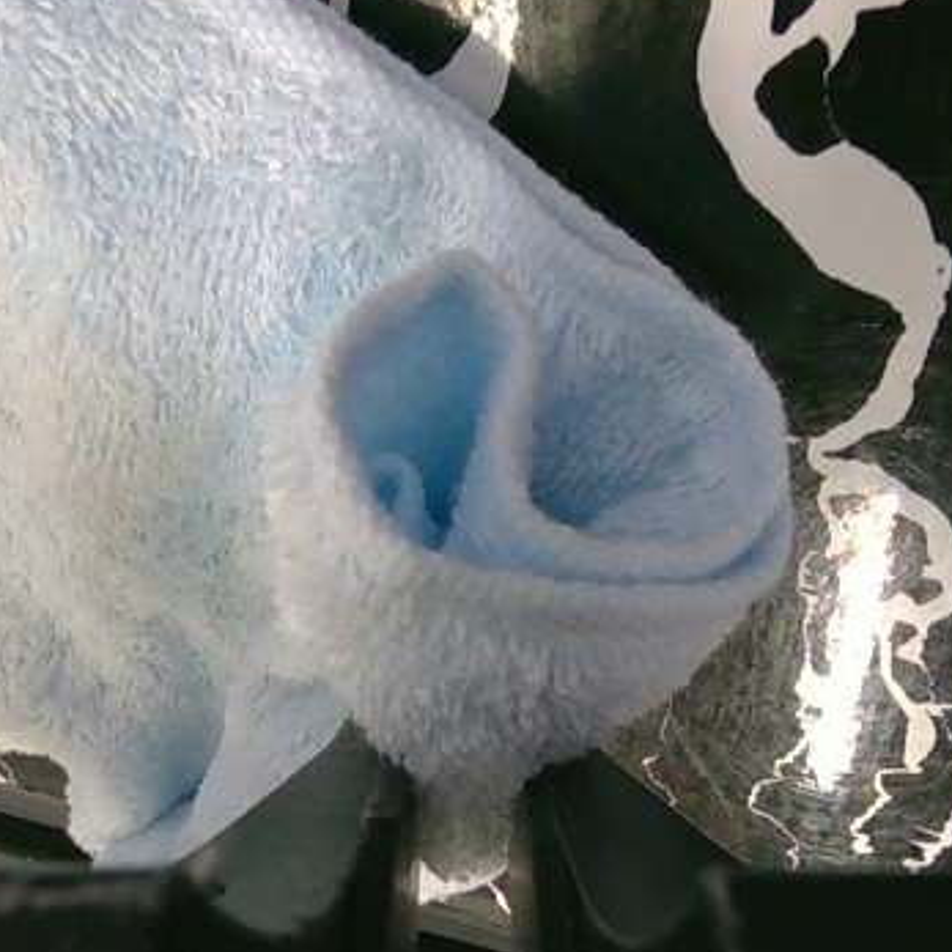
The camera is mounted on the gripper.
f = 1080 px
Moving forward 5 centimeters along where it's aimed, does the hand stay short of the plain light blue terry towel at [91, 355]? No.
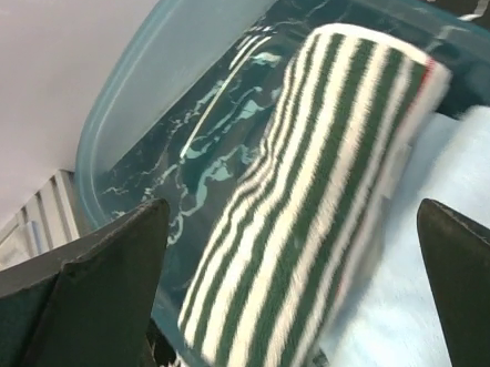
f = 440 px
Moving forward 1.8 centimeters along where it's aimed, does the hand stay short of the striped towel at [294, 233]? Yes.
